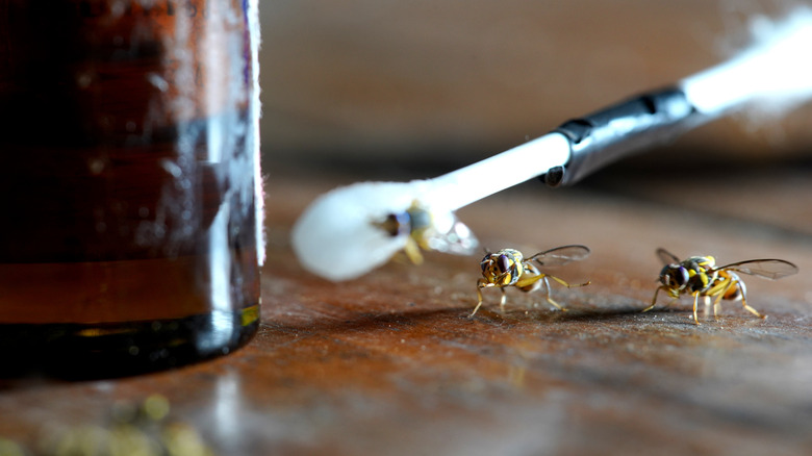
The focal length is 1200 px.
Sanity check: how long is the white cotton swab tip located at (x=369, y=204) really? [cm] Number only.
1.7
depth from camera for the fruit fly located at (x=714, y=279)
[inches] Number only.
3.0
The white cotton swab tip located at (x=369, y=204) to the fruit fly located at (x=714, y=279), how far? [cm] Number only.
2.3
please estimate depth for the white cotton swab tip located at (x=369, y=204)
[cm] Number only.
6.9
